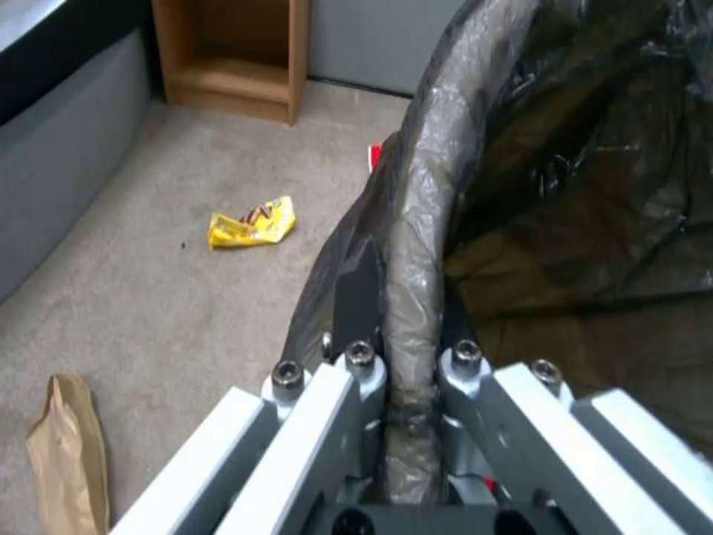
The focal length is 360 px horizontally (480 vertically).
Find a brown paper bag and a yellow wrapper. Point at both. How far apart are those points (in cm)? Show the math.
Brown paper bag: pixel (65, 443), depth ≈ 43.2 cm
Yellow wrapper: pixel (268, 221), depth ≈ 79.0 cm
Offset across the image ≈ 28.7 cm
Depth offset = 79.0 - 43.2 = 35.8 cm
Total distance = √(offset across the image² + depth offset²) = √(28.7² + 35.8²) = 45.9 cm
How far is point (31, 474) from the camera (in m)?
0.462
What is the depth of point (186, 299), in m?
0.663
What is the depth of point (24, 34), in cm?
55.7
